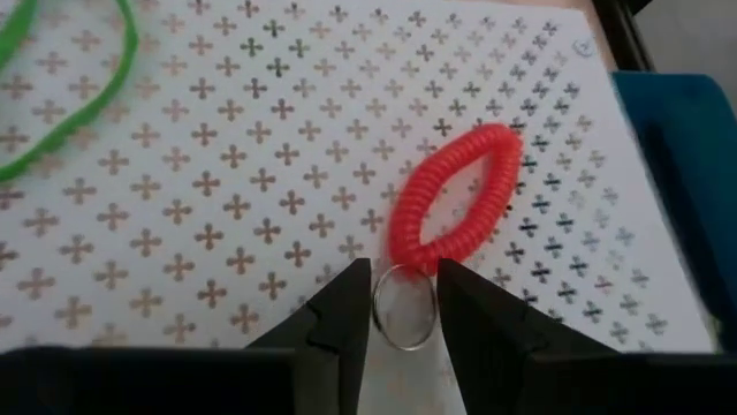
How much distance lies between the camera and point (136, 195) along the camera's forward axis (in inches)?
4.07

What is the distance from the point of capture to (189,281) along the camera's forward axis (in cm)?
10.0

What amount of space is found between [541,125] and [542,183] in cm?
2.6

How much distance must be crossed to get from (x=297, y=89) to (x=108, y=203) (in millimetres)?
66

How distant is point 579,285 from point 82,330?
0.491 feet

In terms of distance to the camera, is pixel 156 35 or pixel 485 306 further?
pixel 156 35

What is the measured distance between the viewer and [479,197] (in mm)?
125

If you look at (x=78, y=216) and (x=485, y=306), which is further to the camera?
(x=78, y=216)

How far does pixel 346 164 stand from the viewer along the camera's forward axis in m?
0.12

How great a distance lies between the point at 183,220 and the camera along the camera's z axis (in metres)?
0.10

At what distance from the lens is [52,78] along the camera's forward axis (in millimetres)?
107

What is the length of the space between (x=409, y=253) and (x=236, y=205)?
5.3 centimetres

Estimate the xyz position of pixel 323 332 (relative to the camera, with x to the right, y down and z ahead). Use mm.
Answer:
(-8, 21, 64)

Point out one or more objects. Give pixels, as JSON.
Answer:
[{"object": "small metal ring", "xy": [402, 310]}]

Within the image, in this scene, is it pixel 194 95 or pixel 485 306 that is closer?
pixel 485 306

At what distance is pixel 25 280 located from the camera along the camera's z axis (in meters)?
0.09

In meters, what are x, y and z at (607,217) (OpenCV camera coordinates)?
(0.092, 0.003, 0.143)

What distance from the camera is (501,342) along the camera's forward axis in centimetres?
6.5
